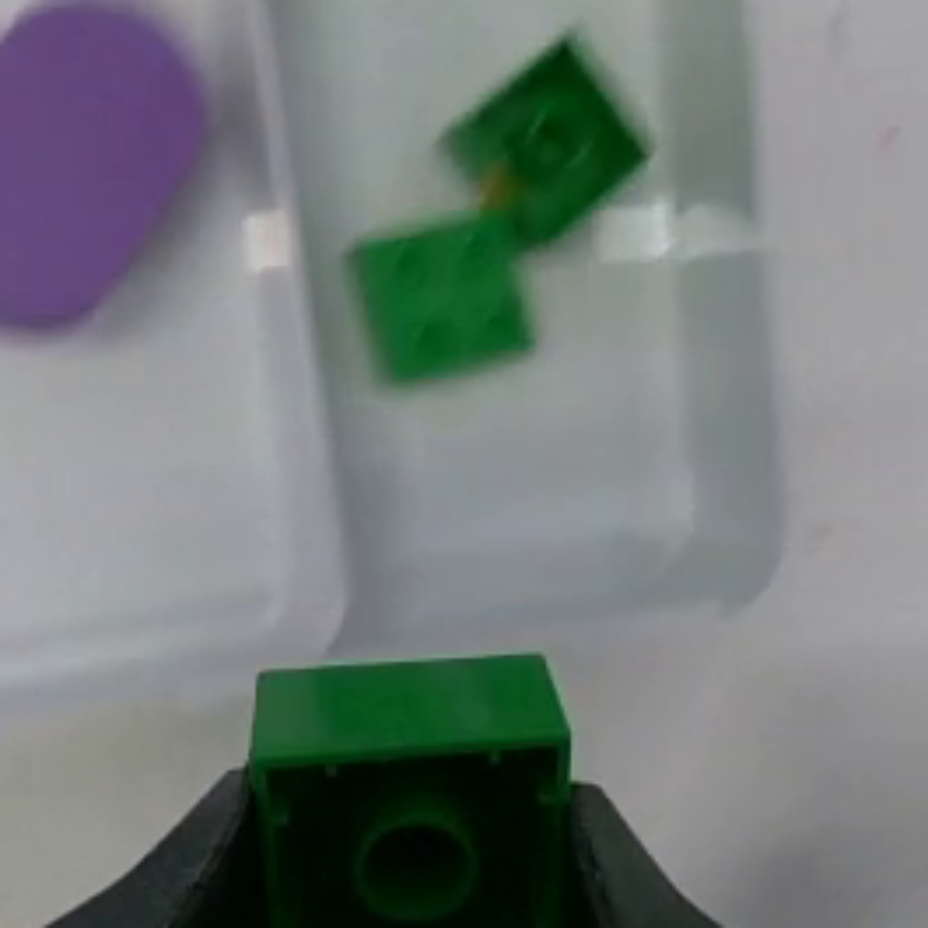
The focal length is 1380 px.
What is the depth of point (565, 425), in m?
0.321
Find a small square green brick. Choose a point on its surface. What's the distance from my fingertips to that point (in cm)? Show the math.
Where the fingertips would meet: at (420, 802), depth ≈ 14.9 cm
Small square green brick: at (544, 148), depth ≈ 28.8 cm
Forward = object depth − fingertip depth = 28.8 − 14.9 = 13.9 cm
Right of the fingertips ≈ 2.1 cm
Down from the fingertips ≈ -12.1 cm
Distance = √(forward² + right² + down²) = √(13.9² + 2.1² + (-12.1)²) = 18.5 cm
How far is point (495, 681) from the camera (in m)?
0.144
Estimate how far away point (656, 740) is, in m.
0.343
